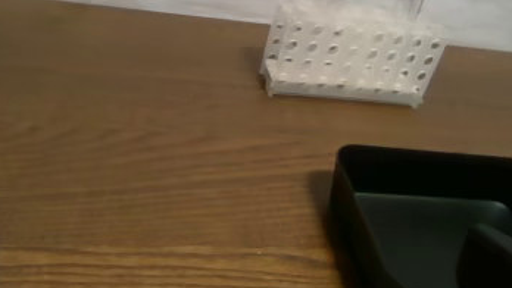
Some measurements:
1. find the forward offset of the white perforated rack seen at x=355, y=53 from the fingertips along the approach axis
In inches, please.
About 15 in
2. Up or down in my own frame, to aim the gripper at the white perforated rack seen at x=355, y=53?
Down
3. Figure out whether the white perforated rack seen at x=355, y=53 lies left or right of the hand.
Right
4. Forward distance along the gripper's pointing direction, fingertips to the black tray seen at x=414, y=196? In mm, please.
About 260 mm
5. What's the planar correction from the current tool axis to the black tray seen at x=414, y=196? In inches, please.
Right by 6 in; down by 8 in
